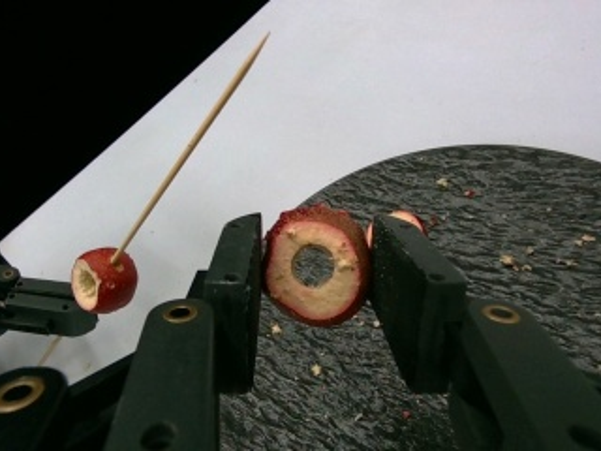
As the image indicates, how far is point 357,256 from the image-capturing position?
99 mm

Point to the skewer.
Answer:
(188, 151)

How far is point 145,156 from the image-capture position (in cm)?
40.5

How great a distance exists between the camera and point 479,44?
293 mm

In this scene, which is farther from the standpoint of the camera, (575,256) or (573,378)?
(575,256)

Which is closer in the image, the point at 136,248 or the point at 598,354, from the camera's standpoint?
the point at 598,354

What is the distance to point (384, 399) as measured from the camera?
0.17 metres

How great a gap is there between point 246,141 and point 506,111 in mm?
193

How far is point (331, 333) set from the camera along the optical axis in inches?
7.52

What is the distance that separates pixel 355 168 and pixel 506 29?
0.495 feet

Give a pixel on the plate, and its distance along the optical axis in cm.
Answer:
(528,247), 17.6 cm

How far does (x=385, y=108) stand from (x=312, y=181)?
7.7cm

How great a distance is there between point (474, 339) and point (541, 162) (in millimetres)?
153

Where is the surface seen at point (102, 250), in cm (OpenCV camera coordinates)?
(-9.4, 1.2, 18.9)

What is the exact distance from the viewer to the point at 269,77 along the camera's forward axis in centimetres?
39.6

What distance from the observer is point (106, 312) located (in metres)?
0.19

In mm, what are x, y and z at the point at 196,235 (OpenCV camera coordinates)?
(-76, 7, 293)

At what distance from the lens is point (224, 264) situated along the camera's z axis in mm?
81

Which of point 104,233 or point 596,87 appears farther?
point 104,233
